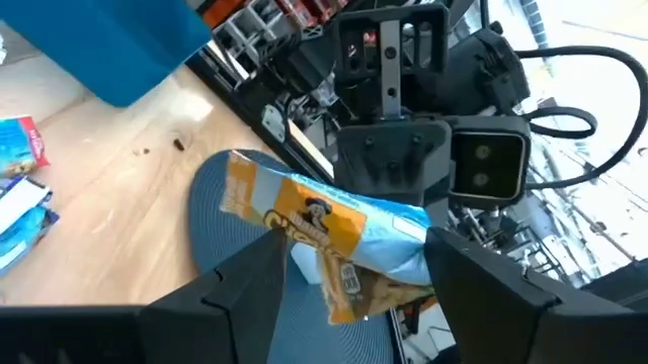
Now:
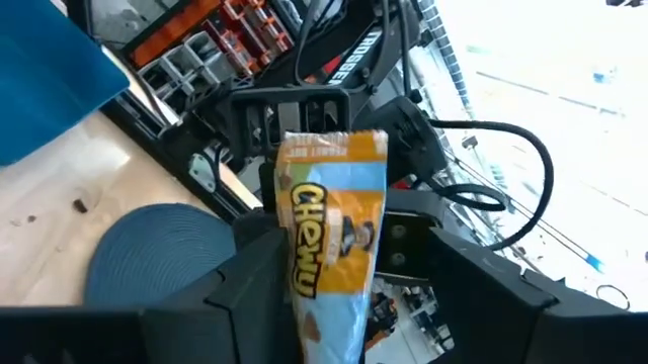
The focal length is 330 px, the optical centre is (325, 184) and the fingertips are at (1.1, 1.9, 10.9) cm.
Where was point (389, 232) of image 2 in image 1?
[472, 153]
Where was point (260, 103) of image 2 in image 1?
[360, 27]
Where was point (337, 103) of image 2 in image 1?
[434, 22]
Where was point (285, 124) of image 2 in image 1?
[385, 44]
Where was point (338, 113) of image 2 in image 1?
[433, 34]
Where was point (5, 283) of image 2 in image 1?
[133, 200]
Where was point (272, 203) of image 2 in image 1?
[368, 116]
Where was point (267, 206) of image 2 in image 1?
[362, 119]
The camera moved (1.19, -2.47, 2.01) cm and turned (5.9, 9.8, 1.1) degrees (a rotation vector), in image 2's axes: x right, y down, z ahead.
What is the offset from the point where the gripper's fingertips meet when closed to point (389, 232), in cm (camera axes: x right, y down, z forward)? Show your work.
Match in image 1: (472, 153)
Lens distortion: small
Without the rotation = (472, 153) rotated by (-5.9, -9.8, -1.1) degrees = (408, 186)
Disparity in y = 186 - 232 = -46 px
Pixels from centre = 186 - 184 = 2 px
Depth = (focal length × move down - pixels from centre × move ahead) / disparity = (330 × (-2.47) - 2 × 2.01) / (-46) = (-815.1 - 4.02) / (-46) = -819.12 / (-46) = 17.8 cm
Right of the camera = (x - centre x) × depth / focal length = (389 - 325) × 17.8 / 330 = 3.5 cm
Down from the camera = (y - centre y) × depth / focal length = (232 - 184) × 17.8 / 330 = 2.6 cm
Offset = (right, down, depth) - fingertips = (3.5, 2.6, 17.8) - (1.1, 1.9, 10.9) = (2.4, 0.7, 6.9) cm
Is that point where the fingertips would close? no
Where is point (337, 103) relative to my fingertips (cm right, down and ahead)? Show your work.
Match in image 1: (434, 22)
Lens distortion: small
Without the rotation = (434, 22) rotated by (-5.9, -9.8, -1.1) degrees = (368, 66)
Disparity in y = 66 - 103 = -37 px
Pixels from centre = 66 - 184 = -118 px
Depth = (focal length × move down - pixels from centre × move ahead) / disparity = (330 × (-2.47) - (-118) × 2.01) / (-37) = (-815.1 - (-237.18)) / (-37) = -577.92 / (-37) = 15.6 cm
Right of the camera = (x - centre x) × depth / focal length = (337 - 325) × 15.6 / 330 = 0.6 cm
Down from the camera = (y - centre y) × depth / focal length = (103 - 184) × 15.6 / 330 = -3.8 cm
Offset = (right, down, depth) - fingertips = (0.6, -3.8, 15.6) - (1.1, 1.9, 10.9) = (-0.5, -5.7, 4.7) cm
Is that point where the fingertips would close? no
